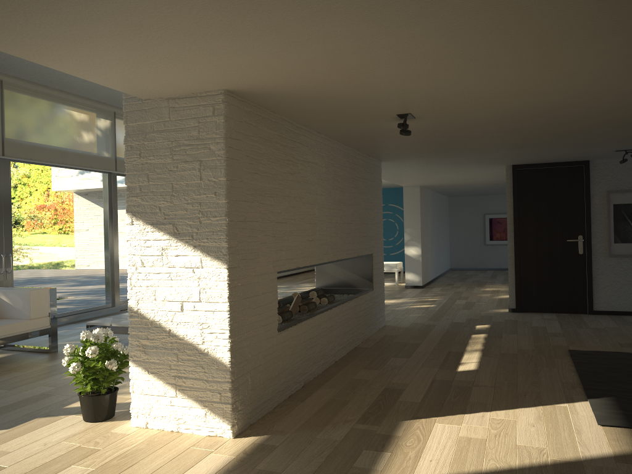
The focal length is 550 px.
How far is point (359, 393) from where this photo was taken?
385 cm

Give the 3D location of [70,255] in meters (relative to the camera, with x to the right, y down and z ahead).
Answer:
(-3.27, 0.34, 7.30)

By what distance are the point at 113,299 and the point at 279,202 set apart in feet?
17.2

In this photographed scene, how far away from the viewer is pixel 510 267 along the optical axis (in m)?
7.26

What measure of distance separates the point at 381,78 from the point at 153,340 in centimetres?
199

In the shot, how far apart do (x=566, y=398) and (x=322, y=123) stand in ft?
8.36

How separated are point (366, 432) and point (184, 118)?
207cm

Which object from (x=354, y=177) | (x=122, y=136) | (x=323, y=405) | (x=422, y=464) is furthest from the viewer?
(x=122, y=136)

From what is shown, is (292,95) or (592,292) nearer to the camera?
(292,95)

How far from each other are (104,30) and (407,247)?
345 inches

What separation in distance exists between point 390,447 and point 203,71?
7.08 feet

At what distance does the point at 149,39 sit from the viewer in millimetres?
2240

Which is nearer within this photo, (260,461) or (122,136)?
(260,461)

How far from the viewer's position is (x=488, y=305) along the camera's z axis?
7.92 m

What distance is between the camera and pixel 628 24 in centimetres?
221

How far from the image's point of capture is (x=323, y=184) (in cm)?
457

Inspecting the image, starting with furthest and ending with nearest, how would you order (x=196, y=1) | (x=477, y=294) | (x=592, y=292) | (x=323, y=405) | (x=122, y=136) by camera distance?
(x=477, y=294) > (x=122, y=136) > (x=592, y=292) > (x=323, y=405) > (x=196, y=1)

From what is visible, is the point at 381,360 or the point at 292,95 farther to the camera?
the point at 381,360

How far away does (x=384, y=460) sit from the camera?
8.95 ft

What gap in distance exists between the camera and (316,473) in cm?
260

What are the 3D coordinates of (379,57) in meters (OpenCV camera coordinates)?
(0.30, -0.80, 2.56)

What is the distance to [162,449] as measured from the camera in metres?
2.94

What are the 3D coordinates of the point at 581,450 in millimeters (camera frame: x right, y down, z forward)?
(1347, 1122, 2780)
